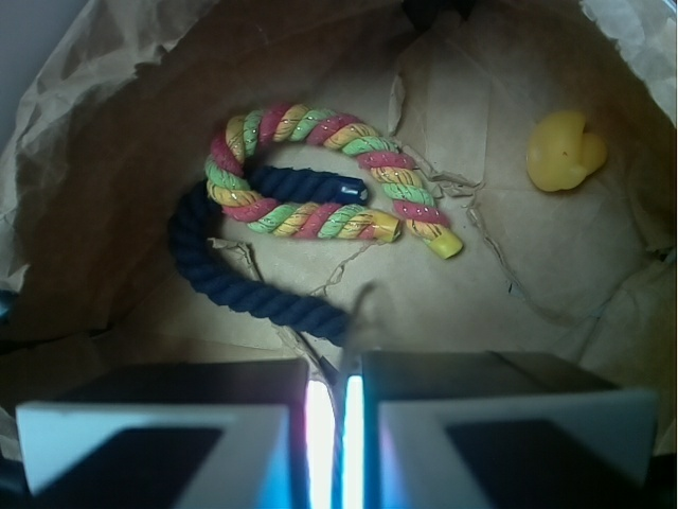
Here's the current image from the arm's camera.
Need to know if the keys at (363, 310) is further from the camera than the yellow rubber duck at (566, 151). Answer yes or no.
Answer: Yes.
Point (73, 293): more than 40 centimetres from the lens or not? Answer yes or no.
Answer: No.
